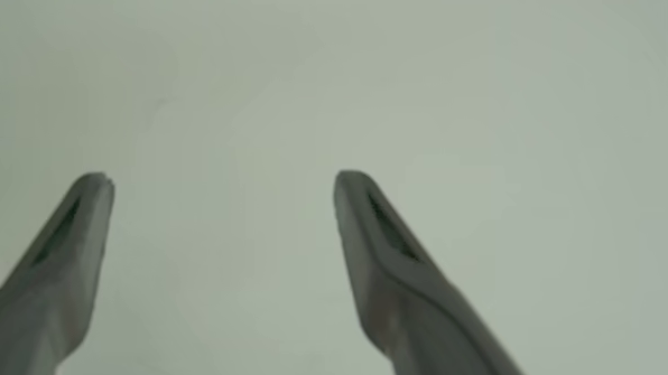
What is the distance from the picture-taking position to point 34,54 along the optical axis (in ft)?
1.706

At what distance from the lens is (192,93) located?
0.572 m

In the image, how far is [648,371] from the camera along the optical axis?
0.878 m

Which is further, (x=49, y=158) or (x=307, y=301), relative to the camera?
(x=307, y=301)

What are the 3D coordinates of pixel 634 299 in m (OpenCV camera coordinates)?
(0.381, 0.142, 0.807)

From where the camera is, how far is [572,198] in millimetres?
713

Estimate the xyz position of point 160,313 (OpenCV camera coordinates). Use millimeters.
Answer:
(-231, 172, 720)

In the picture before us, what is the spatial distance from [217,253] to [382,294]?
2.036 ft

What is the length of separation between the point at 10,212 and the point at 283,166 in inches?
13.40

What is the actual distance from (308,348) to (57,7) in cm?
55.0

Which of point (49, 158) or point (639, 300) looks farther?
point (639, 300)

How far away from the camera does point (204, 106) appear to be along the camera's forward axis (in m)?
0.583

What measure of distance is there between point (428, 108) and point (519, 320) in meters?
0.346

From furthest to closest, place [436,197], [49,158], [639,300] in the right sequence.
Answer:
[639,300] > [436,197] > [49,158]

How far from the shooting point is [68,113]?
0.559 m

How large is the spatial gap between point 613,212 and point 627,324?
18.9cm

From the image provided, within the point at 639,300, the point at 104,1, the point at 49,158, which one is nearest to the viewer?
the point at 104,1

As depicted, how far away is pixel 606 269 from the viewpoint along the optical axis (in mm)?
775

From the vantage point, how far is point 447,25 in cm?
58.2

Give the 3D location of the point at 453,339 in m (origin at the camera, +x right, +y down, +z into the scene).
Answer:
(0.015, 0.019, 0.075)

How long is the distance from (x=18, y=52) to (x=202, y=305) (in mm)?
396

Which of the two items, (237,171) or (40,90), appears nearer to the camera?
(40,90)

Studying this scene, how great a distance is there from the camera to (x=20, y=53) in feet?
1.694
